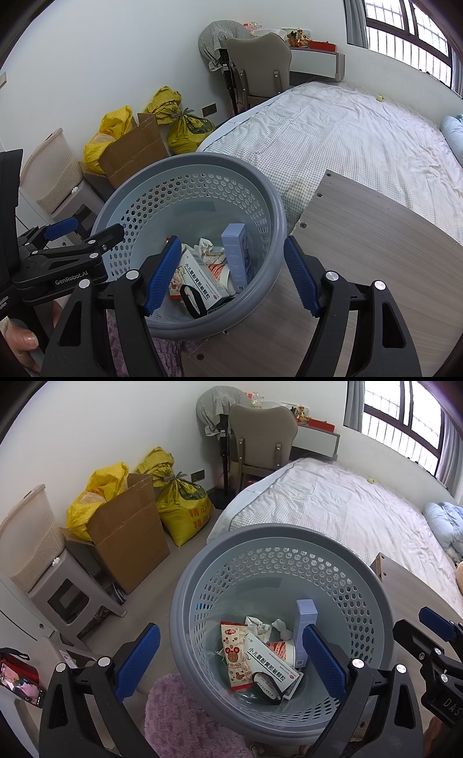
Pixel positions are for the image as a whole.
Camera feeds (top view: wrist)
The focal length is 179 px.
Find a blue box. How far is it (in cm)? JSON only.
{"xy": [236, 256], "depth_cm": 30.7}
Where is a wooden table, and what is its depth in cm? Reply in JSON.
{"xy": [361, 246], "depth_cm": 16.4}
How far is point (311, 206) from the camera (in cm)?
21.6
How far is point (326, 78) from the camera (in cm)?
100.3
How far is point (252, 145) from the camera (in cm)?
48.6
